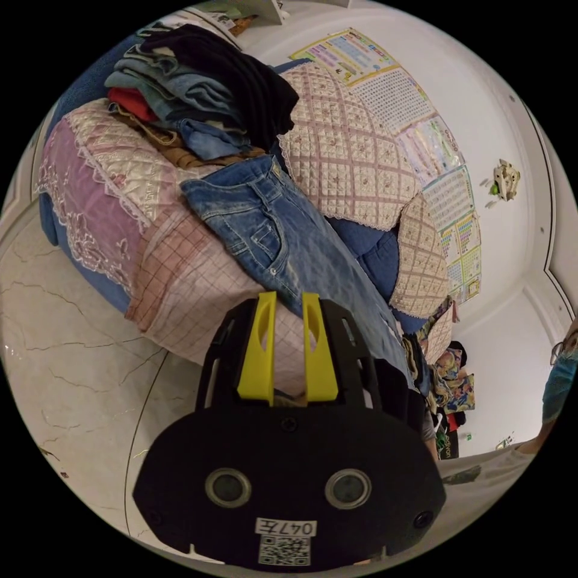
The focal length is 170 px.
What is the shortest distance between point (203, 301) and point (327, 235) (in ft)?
1.880

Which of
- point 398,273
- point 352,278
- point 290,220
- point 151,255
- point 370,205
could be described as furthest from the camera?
point 398,273

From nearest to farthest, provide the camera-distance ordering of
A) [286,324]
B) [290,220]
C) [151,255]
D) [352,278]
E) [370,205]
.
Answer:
[151,255]
[286,324]
[290,220]
[352,278]
[370,205]

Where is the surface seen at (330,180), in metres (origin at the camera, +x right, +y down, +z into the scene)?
(0.206, -0.587, 0.755)

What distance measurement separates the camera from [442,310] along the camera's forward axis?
5.137 ft

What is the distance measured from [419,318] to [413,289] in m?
0.443

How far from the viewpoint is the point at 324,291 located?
0.393m

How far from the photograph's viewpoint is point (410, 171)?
30.94 inches

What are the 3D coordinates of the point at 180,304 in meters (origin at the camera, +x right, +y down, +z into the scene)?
(-0.170, 0.017, 0.228)

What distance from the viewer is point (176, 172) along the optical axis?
22.9cm

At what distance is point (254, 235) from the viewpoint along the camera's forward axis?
0.908 ft

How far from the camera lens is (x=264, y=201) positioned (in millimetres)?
346

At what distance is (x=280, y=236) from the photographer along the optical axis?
1.120ft

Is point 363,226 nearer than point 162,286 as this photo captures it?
No

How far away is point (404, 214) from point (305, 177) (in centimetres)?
75.6

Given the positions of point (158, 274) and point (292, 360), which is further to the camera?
point (292, 360)

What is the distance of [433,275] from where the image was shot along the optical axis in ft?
3.944

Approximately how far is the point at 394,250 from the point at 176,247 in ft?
4.182

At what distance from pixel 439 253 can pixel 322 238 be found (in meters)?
1.326

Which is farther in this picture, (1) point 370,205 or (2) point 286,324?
(1) point 370,205

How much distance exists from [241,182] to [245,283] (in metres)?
0.252

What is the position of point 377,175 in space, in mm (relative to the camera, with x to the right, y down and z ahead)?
(502, -686, 773)

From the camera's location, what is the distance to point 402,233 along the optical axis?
3.323 ft
